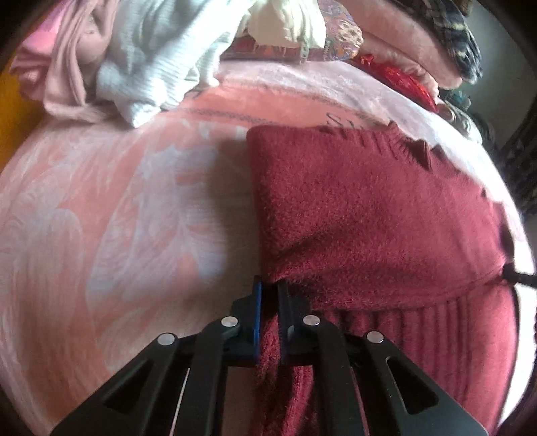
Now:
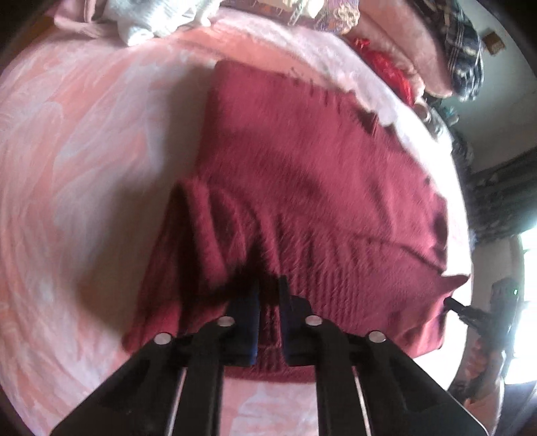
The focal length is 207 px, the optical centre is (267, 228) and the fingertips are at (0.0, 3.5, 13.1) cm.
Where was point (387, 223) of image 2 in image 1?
[471, 272]
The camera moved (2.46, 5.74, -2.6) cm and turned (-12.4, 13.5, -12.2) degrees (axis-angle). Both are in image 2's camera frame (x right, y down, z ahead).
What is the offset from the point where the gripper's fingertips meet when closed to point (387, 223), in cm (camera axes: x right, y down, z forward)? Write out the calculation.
Same point in image 1: (471, 272)
Lens distortion: too large to triangulate
Depth ~ 21.7 cm
Right of the camera ~ 14.2 cm
Down from the camera ~ -0.5 cm
From the fingertips = (right, down, depth) - fingertips = (14.2, -0.5, 21.7) - (0.0, 3.5, 13.1) = (14.2, -4.0, 8.6) cm
Would the fingertips close on that exact spot? no
